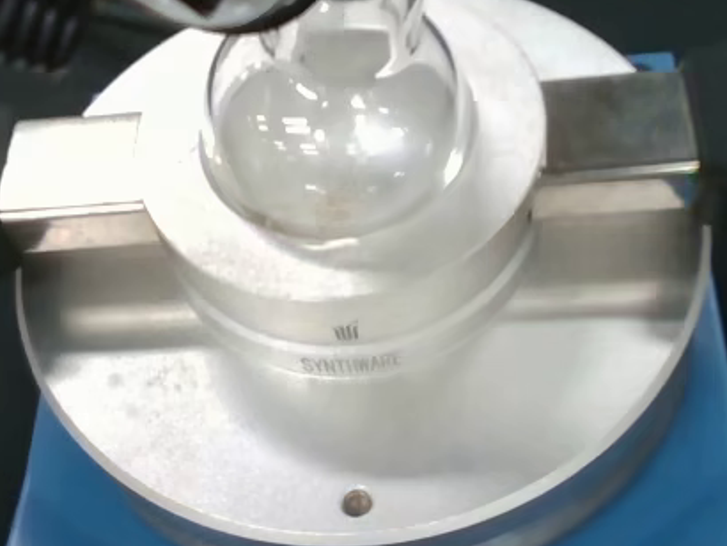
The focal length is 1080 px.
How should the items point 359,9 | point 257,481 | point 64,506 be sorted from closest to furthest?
point 359,9 < point 257,481 < point 64,506

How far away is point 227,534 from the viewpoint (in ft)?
0.652

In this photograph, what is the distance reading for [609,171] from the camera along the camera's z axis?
20.6 cm

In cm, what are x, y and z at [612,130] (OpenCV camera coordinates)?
(4.8, -2.7, 21.0)

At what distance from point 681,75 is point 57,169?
124 millimetres

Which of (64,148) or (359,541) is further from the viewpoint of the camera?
(64,148)

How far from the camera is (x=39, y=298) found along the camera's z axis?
229 millimetres

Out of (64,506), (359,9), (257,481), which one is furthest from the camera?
(64,506)

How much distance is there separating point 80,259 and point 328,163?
0.217 ft

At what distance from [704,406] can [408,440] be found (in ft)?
0.235

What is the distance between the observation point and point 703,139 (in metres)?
0.204

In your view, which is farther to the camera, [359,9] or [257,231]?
[257,231]

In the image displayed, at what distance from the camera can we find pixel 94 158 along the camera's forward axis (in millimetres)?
220

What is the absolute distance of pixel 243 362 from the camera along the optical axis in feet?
0.713

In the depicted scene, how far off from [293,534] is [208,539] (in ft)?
0.081

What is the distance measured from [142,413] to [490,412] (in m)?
0.068

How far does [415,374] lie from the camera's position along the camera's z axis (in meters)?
0.212

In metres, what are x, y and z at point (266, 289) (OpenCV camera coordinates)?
(-0.018, 0.003, 0.197)

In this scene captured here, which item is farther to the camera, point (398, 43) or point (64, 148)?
point (64, 148)

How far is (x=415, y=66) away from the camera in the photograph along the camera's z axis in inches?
7.67

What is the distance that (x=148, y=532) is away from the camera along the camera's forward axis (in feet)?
0.760

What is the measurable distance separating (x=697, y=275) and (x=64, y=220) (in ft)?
0.412

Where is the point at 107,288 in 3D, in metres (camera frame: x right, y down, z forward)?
(-0.054, 0.003, 0.230)
